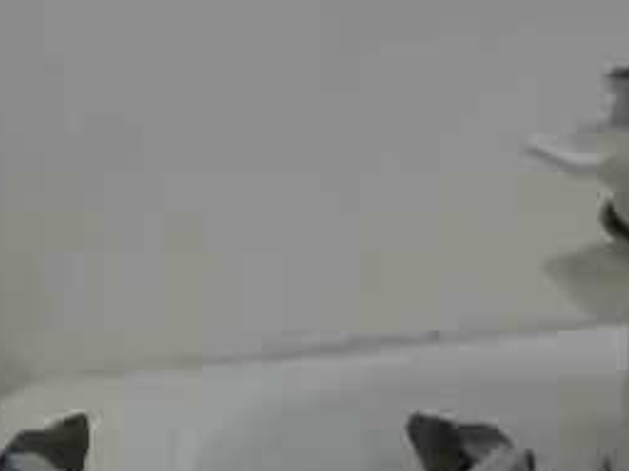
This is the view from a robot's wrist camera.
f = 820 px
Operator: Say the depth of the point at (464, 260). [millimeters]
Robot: 725
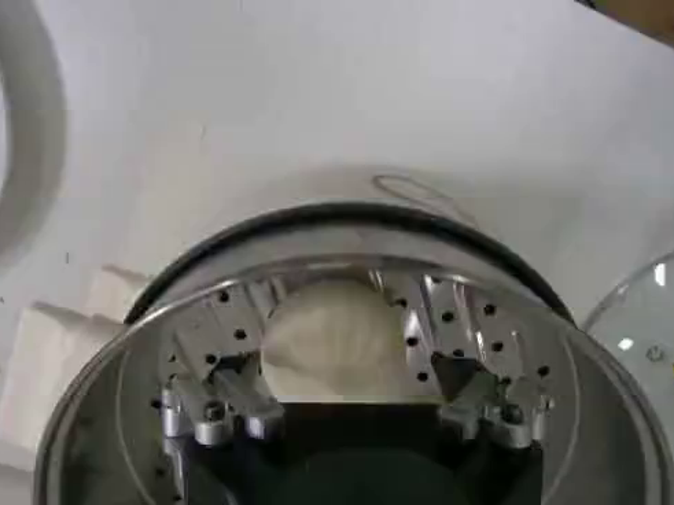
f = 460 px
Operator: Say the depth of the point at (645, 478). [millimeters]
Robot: 220
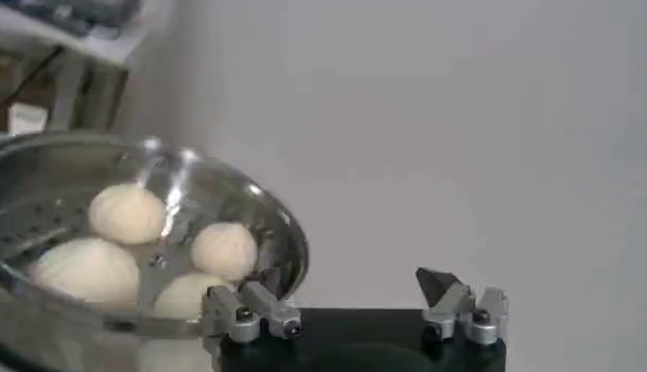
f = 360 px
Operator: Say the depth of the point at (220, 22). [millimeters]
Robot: 994
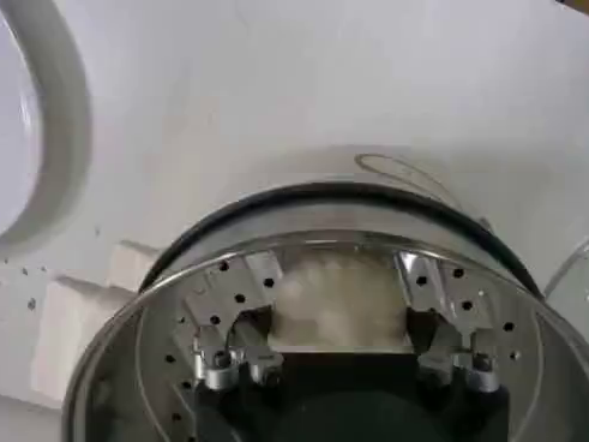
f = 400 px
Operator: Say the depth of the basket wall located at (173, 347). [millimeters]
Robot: 280
